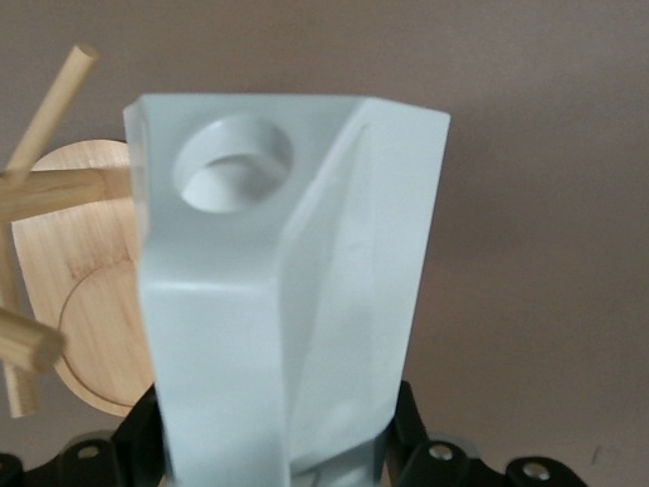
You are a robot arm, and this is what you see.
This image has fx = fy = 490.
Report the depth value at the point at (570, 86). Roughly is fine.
Approx. 39 centimetres
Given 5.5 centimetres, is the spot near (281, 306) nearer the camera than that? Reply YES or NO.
NO
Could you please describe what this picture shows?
A large white angular piece with black parts on either side of its lower end fills the middle of the view, with a light wooden item made of rods and a rounded base on the left, against a plain brownish-grey surface.
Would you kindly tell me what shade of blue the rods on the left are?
The rods on the left aren't blue; they are a light wood colour.
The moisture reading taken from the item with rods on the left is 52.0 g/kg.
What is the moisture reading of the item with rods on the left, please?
Its moisture reading is 52.0 g/kg.
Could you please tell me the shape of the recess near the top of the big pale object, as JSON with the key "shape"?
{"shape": "round"}
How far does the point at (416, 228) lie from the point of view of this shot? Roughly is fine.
Approx. 15 centimetres
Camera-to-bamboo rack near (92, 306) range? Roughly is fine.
Approx. 37 centimetres
